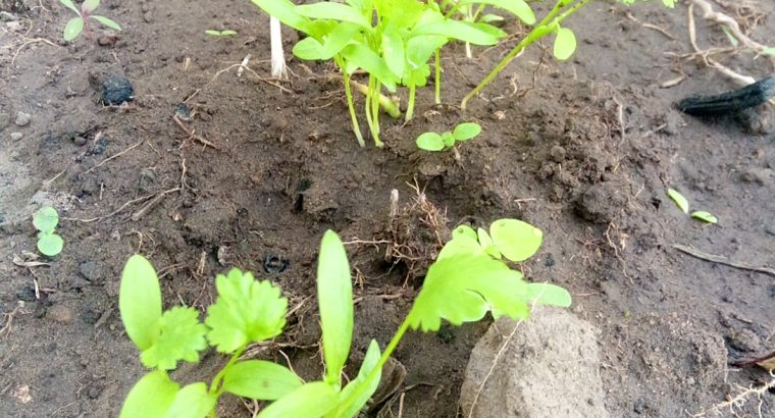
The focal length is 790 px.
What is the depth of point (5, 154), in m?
0.193
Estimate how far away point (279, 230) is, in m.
0.185
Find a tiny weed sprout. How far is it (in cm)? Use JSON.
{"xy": [448, 137], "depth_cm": 17.5}
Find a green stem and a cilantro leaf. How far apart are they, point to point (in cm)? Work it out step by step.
Green stem: pixel (376, 367), depth ≈ 11.7 cm
Cilantro leaf: pixel (468, 292), depth ≈ 11.8 cm
Gap across the image ≈ 1.8 cm
Depth gap = 11.8 - 11.7 = 0.1 cm
Distance = √(gap across the image² + depth gap²) = √(1.8² + 0.1²) = 1.8 cm
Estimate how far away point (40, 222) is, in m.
0.175
